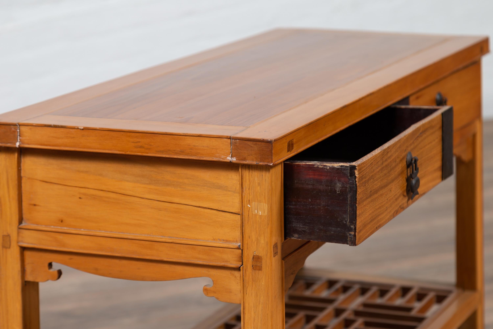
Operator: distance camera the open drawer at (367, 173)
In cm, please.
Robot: Approx. 169.4 cm
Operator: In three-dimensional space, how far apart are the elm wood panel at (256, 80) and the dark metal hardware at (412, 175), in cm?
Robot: Approx. 38.0 cm
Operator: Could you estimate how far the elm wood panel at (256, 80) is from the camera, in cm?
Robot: Approx. 210.7 cm
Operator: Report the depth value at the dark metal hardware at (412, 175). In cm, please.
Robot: Approx. 189.8 cm
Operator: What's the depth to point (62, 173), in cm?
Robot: Approx. 179.5 cm
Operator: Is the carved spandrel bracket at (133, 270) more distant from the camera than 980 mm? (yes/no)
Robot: Yes
